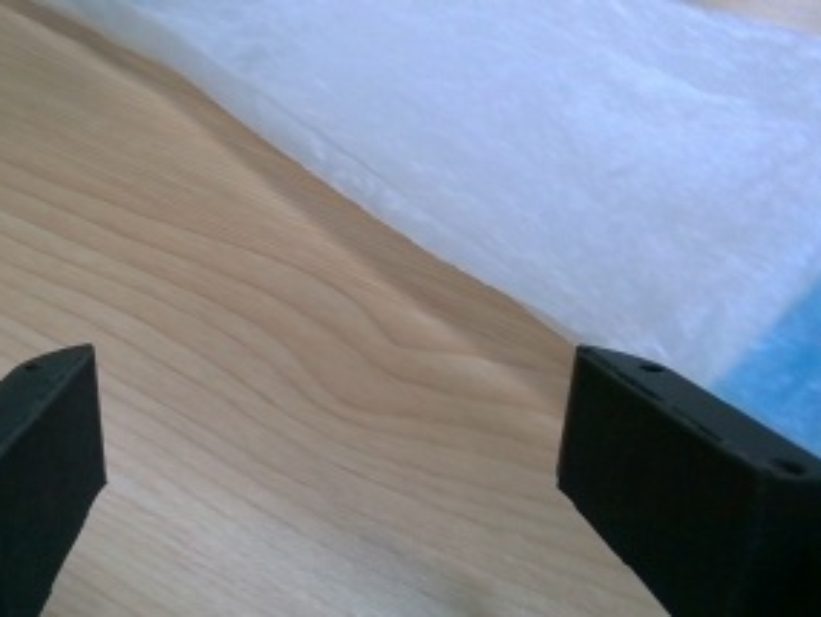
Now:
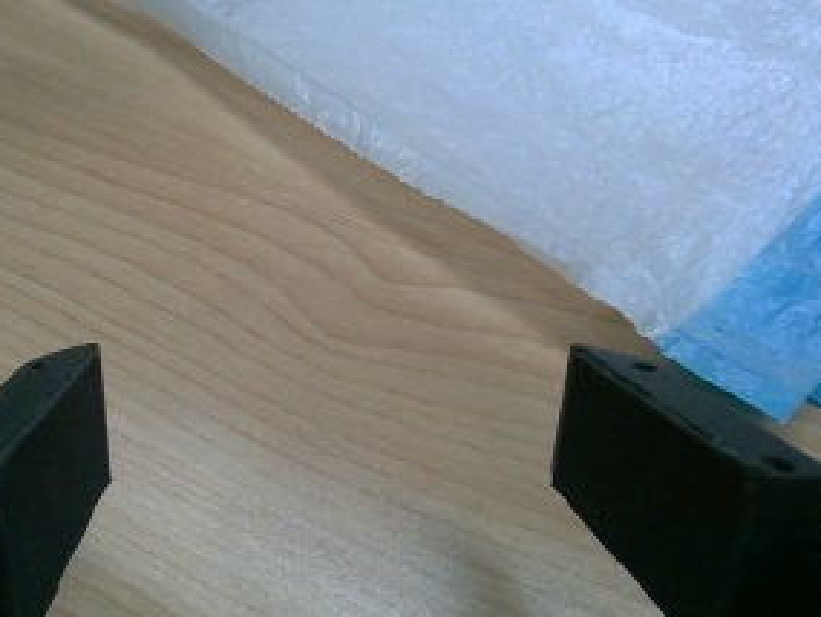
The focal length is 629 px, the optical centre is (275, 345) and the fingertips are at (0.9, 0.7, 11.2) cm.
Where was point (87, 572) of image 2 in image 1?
out of view
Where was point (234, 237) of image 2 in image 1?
[247, 296]
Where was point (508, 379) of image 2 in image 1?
[518, 452]
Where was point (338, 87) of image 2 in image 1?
[353, 146]
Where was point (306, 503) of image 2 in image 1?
[309, 576]
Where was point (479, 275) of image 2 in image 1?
[491, 341]
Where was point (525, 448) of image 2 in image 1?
[534, 525]
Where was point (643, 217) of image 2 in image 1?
[657, 285]
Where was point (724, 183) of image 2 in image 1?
[738, 248]
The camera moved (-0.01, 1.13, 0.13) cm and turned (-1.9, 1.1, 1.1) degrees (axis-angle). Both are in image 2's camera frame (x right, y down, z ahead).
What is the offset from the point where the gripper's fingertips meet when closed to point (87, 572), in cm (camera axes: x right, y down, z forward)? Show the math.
Same point in image 1: out of view, so can't triangulate
Depth ≈ 11.9 cm
Right of the camera = (x - centre x) · depth / focal length = (87 - 275) · 11.9 / 629 = -3.6 cm
Down from the camera = (y - centre y) · depth / focal length = (572 - 345) · 11.9 / 629 = 4.3 cm
From the fingertips = (right, down, depth) - fingertips = (-3.6, 4.3, 11.9) - (0.9, 0.7, 11.2) = (-4.5, 3.6, 0.7) cm
If I closed now, would that point be between the fingertips? no
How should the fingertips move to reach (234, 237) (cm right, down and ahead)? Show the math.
Same point in image 1: (247, 296)
Lens distortion: small
With the camera's turn undone = (247, 296) rotated by (1.9, -1.1, -1.1) degrees = (234, 276)
Disparity in y = 276 - 237 = 39 px
Pixels from centre = 276 - 345 = -69 px
Depth = (focal length · move down - pixels from centre · move ahead) / disparity = (629 · 1.13 - (-69) · 0.13) / 39 = (710.77 - (-8.97)) / 39 = 719.74 / 39 = 18.5 cm
Right of the camera = (x - centre x) · depth / focal length = (234 - 275) · 18.5 / 629 = -1.2 cm
Down from the camera = (y - centre y) · depth / focal length = (237 - 345) · 18.5 / 629 = -3.2 cm
From the fingertips = (right, down, depth) - fingertips = (-1.2, -3.2, 18.5) - (0.9, 0.7, 11.2) = (-2.1, -3.9, 7.3) cm
If I closed now, would that point be between the fingertips? no
